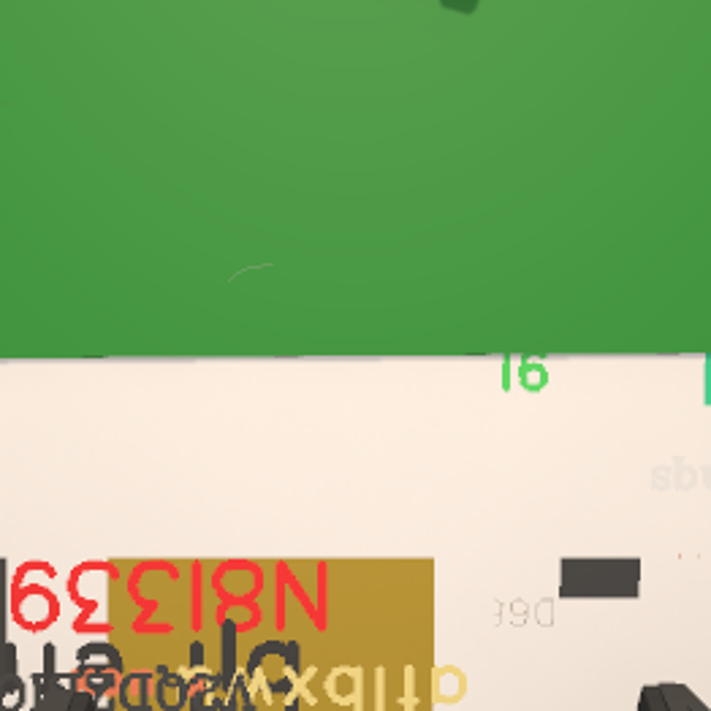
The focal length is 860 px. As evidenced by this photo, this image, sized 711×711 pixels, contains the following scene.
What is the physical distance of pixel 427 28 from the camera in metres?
0.132

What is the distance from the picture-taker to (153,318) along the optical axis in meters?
0.130

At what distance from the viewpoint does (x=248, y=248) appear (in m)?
0.130

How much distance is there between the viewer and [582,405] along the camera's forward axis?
0.131 m

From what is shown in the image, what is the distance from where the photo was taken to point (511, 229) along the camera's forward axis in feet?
0.430

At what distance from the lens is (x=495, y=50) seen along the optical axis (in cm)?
13.2

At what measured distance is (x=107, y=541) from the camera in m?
0.129
